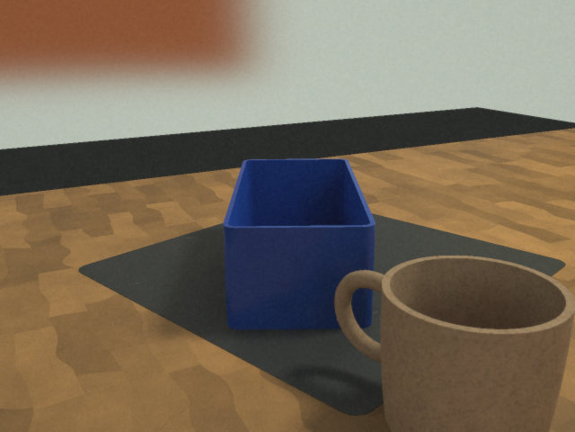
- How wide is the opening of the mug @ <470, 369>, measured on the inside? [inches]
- 3.2 inches
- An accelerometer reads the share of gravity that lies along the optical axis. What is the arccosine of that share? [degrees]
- 72 degrees
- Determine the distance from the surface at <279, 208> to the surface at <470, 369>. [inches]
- 13.9 inches
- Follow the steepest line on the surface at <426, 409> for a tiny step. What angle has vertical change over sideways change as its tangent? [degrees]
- 86 degrees
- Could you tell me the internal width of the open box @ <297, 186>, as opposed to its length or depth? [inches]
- 3.7 inches
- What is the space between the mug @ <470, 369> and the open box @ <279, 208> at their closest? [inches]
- 1.5 inches
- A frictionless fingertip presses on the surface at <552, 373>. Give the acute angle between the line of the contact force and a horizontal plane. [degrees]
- 2 degrees
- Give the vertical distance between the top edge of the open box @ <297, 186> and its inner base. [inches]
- 2.7 inches
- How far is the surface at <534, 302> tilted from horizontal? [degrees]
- 89 degrees
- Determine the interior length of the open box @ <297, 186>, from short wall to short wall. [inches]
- 7.8 inches
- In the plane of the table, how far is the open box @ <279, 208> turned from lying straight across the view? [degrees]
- 90 degrees
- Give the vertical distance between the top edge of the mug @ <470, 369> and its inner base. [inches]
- 2.7 inches
